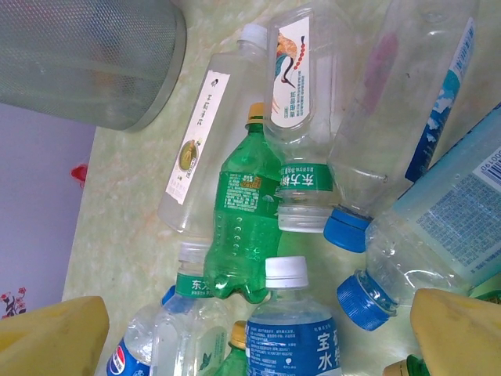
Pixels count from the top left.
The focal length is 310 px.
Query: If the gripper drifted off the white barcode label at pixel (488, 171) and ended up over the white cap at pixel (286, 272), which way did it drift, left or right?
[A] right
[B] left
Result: B
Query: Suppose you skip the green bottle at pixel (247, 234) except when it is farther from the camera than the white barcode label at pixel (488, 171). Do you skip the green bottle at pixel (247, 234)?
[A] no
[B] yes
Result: A
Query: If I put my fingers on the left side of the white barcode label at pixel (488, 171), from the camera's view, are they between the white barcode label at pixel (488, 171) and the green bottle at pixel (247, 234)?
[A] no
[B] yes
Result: B
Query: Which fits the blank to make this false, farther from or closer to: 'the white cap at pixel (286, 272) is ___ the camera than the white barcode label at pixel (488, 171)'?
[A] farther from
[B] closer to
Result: B
